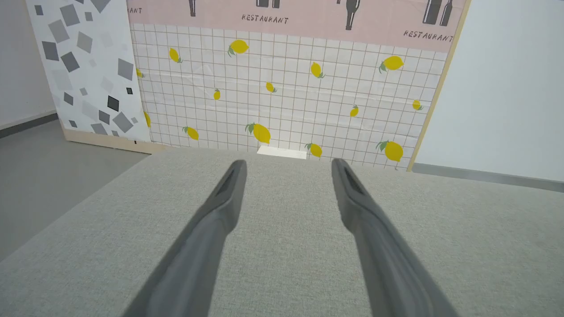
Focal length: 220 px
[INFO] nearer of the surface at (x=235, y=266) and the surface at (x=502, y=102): The surface at (x=235, y=266)
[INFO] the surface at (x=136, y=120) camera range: 1.058 m
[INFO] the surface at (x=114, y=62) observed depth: 0.931 m
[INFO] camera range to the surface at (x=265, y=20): 0.783 m
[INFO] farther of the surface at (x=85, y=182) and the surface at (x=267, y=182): The surface at (x=85, y=182)
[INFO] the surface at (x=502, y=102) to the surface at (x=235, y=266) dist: 1.369 m
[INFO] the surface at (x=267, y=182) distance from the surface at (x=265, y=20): 0.690 m
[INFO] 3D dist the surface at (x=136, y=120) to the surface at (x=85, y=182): 0.355 m
